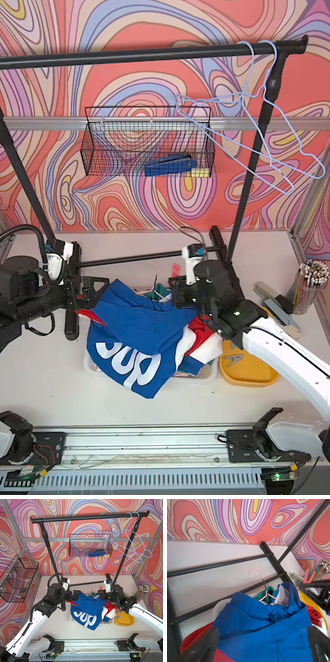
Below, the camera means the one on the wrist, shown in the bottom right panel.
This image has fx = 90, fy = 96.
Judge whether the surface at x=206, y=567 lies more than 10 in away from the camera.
yes

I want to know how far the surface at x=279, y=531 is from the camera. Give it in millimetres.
around 676 mm

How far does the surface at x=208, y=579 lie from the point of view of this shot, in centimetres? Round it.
around 43 cm

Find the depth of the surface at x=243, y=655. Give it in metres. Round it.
around 0.17 m

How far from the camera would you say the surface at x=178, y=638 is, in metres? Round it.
around 0.29 m

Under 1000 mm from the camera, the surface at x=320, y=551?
yes

